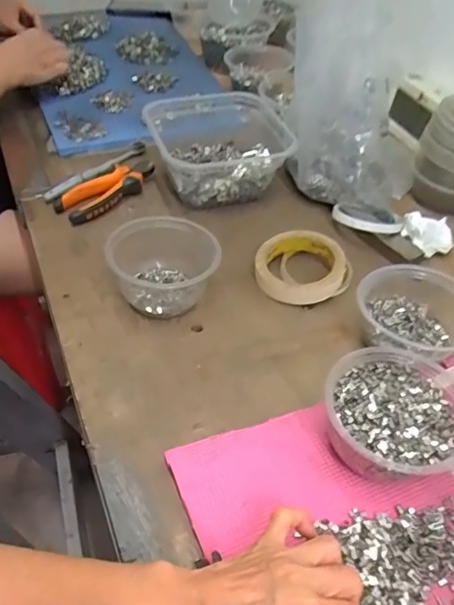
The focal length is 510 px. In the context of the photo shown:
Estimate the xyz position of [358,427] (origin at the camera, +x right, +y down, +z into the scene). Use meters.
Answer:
(0.102, 0.098, 0.393)

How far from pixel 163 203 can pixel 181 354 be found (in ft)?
0.921

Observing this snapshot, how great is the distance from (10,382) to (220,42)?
2.285ft

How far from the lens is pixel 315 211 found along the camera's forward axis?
0.706m

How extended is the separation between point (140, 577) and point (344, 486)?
189 mm

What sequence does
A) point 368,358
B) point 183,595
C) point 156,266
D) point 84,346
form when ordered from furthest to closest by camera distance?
point 156,266, point 84,346, point 368,358, point 183,595

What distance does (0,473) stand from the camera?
110.0 centimetres

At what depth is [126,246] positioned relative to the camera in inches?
21.35

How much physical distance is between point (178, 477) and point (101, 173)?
45.6cm

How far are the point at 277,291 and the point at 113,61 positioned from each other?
616 millimetres

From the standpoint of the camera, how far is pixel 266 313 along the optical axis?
0.566 m

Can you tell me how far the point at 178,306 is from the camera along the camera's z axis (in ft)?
1.777

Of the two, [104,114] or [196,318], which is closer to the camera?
[196,318]

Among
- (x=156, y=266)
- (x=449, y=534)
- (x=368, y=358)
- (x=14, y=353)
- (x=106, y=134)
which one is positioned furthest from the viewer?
(x=14, y=353)

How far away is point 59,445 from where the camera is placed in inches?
39.20

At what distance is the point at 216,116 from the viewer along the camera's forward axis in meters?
0.759

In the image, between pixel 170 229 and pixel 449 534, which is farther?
pixel 170 229

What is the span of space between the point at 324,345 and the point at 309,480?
0.527ft

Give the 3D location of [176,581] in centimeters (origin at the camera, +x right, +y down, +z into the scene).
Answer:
(-3.1, 17.3, 29.6)

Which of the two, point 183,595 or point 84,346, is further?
point 84,346

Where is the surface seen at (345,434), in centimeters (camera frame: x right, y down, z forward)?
(9.2, 10.3, 39.1)

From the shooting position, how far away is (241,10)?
1001mm

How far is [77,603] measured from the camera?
0.283m
